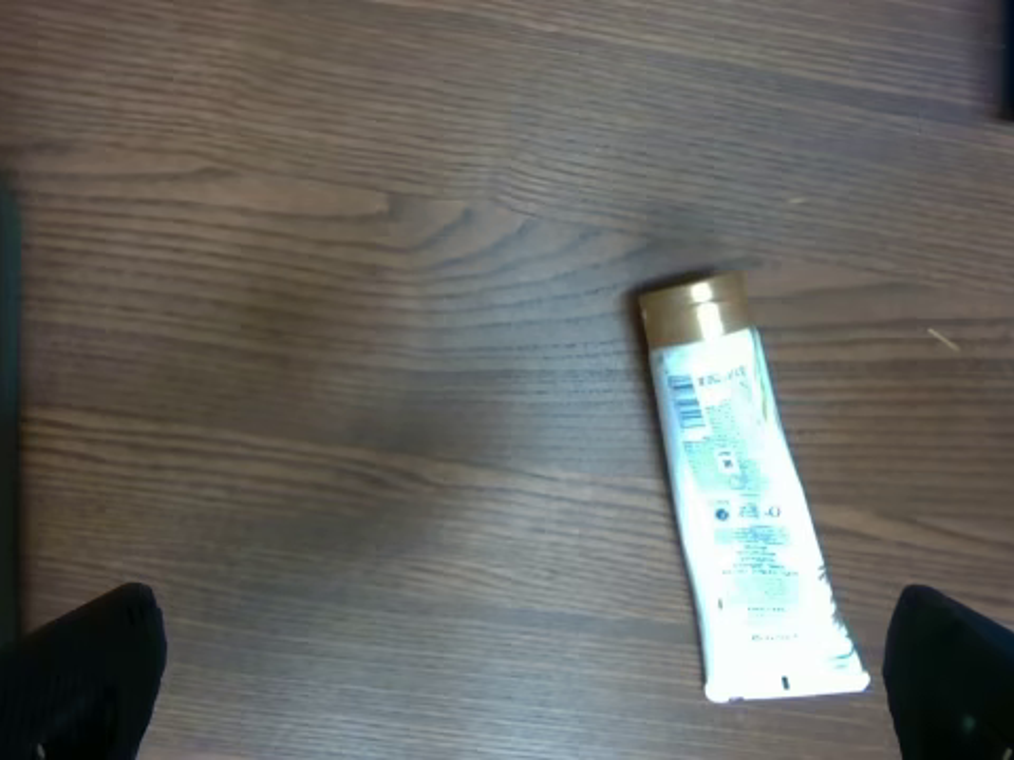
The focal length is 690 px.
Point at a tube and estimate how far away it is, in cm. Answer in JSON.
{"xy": [776, 642], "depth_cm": 31.7}
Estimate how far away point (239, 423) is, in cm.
32.7
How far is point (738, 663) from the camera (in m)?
0.325
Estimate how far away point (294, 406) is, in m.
0.328
